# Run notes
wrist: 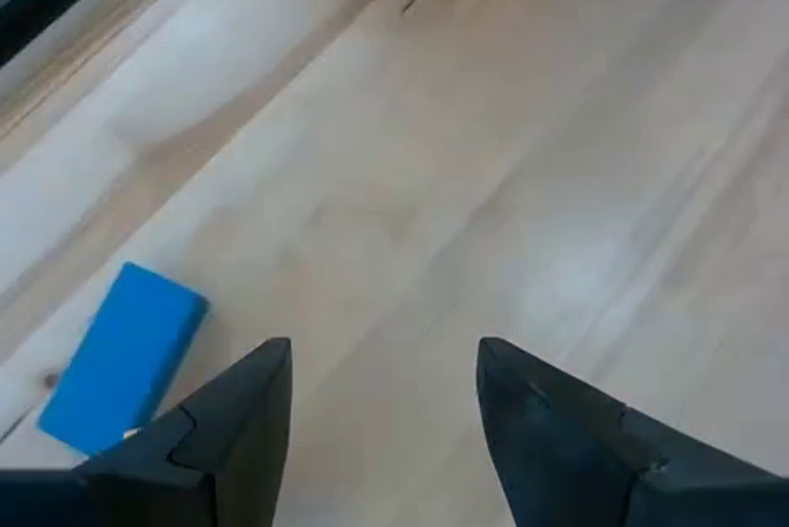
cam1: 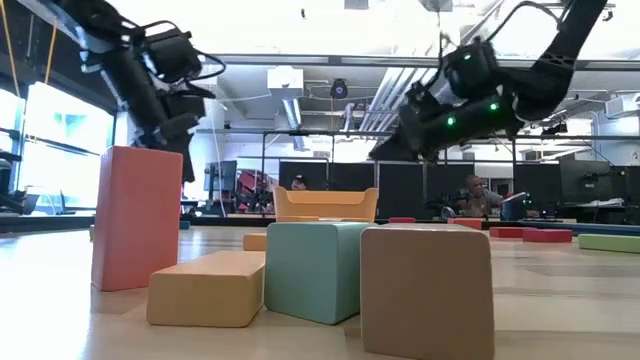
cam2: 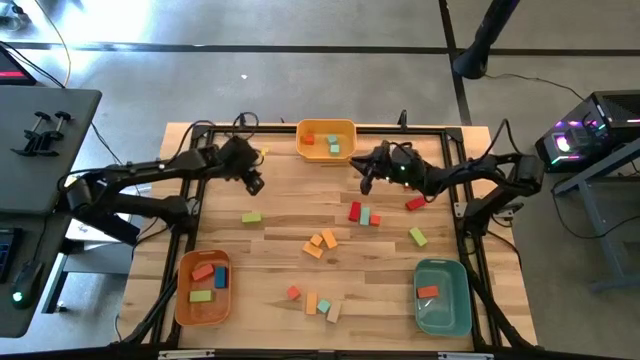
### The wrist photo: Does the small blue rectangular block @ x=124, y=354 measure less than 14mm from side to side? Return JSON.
{"result": false}

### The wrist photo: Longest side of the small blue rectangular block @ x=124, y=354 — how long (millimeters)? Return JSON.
{"result_mm": 61}

